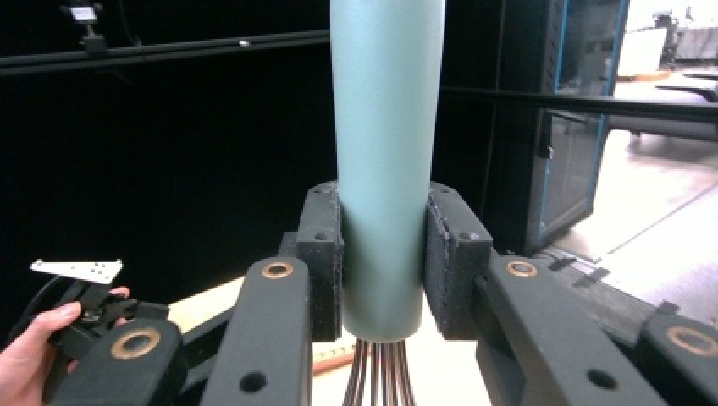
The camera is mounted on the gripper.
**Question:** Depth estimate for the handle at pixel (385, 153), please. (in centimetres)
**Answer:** 8.3

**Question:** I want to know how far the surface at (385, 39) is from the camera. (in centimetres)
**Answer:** 7.5

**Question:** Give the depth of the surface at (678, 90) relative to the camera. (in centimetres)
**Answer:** 250.2

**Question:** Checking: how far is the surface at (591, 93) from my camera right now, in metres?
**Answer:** 1.569

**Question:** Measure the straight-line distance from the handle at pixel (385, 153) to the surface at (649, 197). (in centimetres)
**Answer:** 270.9

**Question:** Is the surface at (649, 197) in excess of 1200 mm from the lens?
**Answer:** Yes

